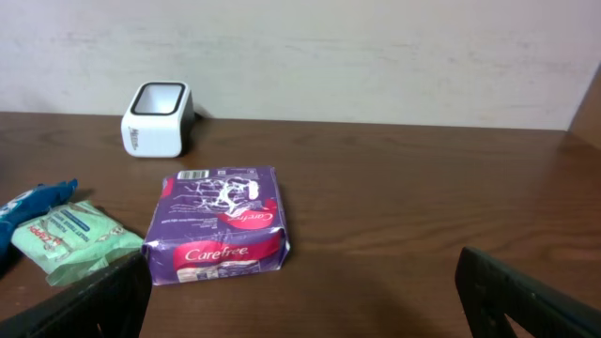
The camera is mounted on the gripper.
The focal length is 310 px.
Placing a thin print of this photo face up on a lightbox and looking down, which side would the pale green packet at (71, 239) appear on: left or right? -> left
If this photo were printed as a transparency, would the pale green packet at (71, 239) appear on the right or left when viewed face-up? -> left
